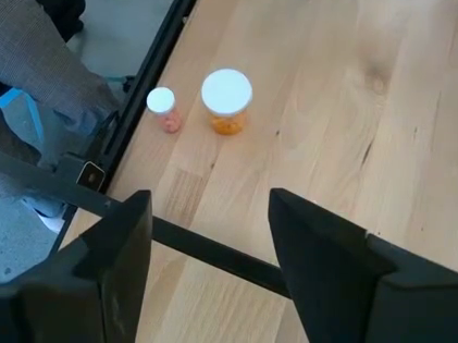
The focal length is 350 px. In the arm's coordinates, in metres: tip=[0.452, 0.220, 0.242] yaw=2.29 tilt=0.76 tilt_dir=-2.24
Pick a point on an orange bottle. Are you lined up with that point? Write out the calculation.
Orange bottle: pixel (225, 102)
Spot straight below the gripper: (237, 262)
Error right in the picture ≈ -0.002 m
Error up in the picture ≈ 0.130 m
Picture right, in the arm's axes = (cos(yaw), sin(yaw)) = (cos(2.29), sin(2.29)) = (-0.659, 0.752)
Picture up, in the arm's axes = (-sin(yaw), cos(yaw)) = (-0.752, -0.659)
Move = error right · picture right + error up · picture up = -0.002 · (-0.659, 0.752) + 0.130 · (-0.752, -0.659) = (-0.096, -0.087) m
Target = tip + move = (0.452, 0.220) + (-0.096, -0.087) = (0.356, 0.133) m
Length of the move = √((-0.096)² + (-0.087)²) = 0.130 m
Lined up (within 0.02 m)? 0.130 ≥ 0.02, so no
